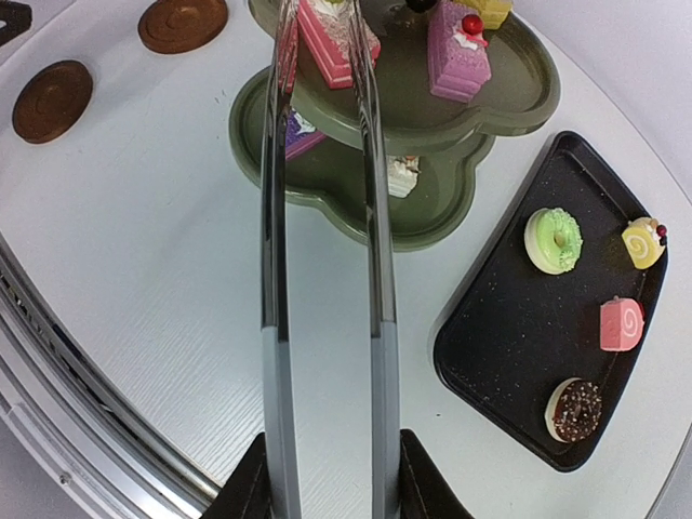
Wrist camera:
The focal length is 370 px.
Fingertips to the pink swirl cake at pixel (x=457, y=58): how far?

approx 0.204 metres

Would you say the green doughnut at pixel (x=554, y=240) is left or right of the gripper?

Right, that's it.

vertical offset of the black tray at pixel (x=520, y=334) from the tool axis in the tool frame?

It's 0.129 metres down in the gripper's frame.

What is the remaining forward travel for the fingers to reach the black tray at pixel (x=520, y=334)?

Close to 0.207 metres.

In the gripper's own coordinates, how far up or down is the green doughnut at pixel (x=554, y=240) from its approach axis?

Move the gripper 0.046 metres down.

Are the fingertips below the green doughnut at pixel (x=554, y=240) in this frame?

Yes.

